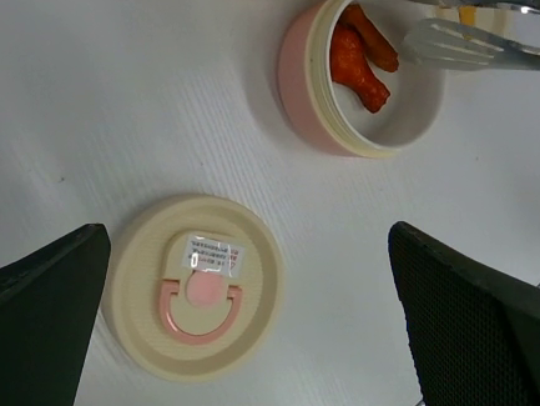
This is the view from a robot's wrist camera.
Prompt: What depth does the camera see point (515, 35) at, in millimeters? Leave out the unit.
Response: 469

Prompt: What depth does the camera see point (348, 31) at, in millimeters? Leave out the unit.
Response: 317

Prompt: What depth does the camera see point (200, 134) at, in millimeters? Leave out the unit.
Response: 312

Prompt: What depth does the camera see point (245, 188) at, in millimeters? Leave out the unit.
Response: 331

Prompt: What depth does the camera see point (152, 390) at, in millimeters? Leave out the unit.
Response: 309

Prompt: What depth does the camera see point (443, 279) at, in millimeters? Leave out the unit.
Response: 110

